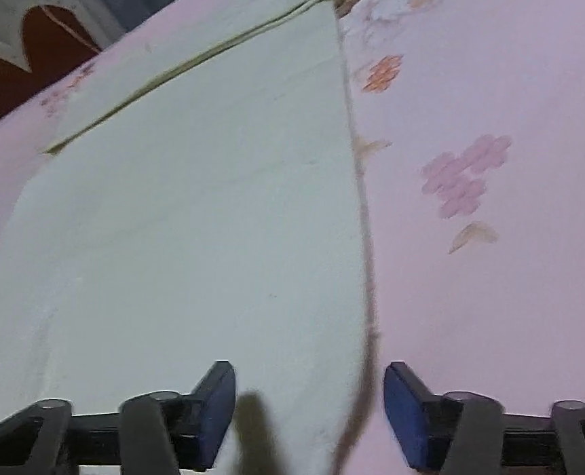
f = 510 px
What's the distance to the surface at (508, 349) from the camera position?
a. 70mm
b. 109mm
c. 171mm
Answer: c.
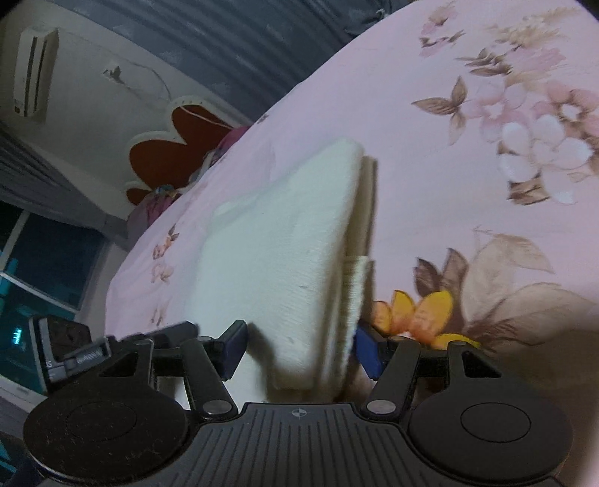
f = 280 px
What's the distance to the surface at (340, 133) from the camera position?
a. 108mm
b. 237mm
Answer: b.
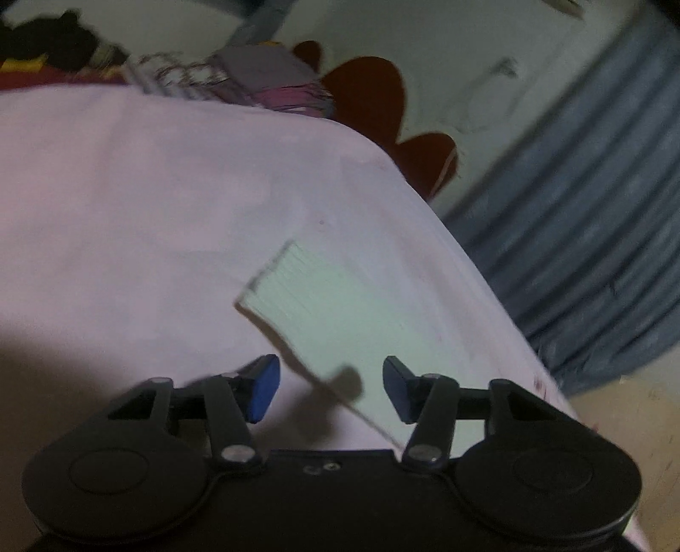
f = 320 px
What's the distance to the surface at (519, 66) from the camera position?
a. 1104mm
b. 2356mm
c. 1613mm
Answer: a.
